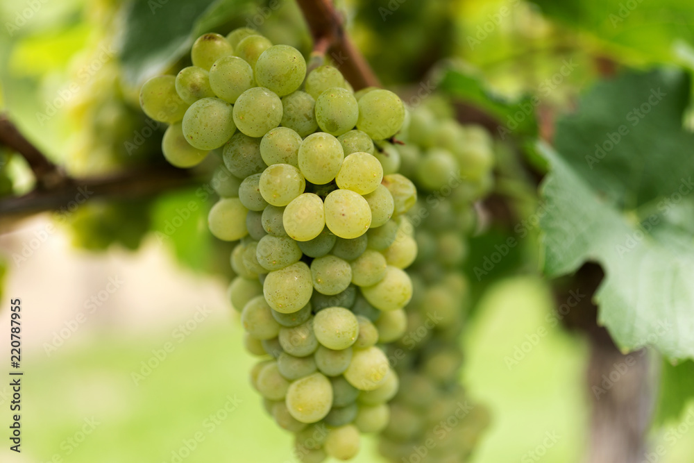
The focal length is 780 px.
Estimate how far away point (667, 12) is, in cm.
31.2
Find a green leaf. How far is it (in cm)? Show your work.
Position in the image: (493, 104)
Endpoints: (443, 76), (536, 128)
Size in the image = sqrt((536 - 443)^2 + (128 - 76)^2) = 107 px
Actual size ≈ 3.9 cm
Distance = focal length * actual size / size in the image = 780 * 3.9 / 107 = 28.4 cm
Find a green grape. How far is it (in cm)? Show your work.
Position in the image: (209, 123)
Endpoints: (188, 142), (229, 104)
Size in the image = sqrt((229 - 188)^2 + (142 - 104)^2) = 56 px
Actual size ≈ 1.4 cm
Distance = focal length * actual size / size in the image = 780 * 1.4 / 56 = 19.5 cm
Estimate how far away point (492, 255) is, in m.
0.342
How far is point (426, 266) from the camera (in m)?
0.261
